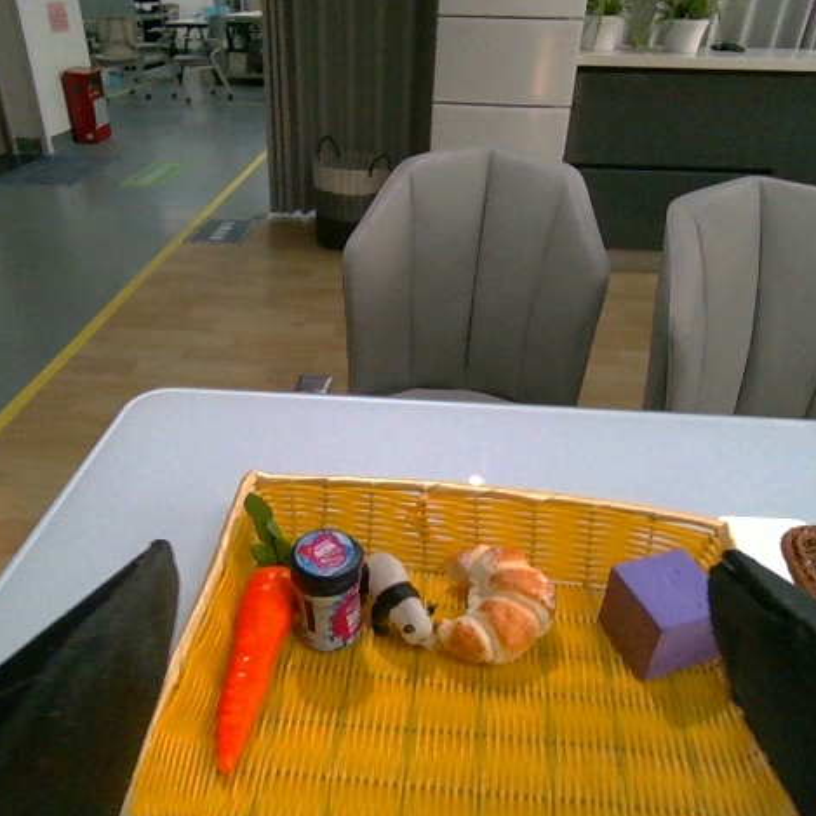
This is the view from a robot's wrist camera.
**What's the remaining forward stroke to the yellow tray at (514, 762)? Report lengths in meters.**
0.188

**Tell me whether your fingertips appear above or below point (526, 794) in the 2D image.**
Above

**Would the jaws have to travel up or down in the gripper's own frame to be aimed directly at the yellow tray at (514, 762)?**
down

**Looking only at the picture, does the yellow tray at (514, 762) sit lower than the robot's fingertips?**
Yep

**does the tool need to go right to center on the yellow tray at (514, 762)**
Yep

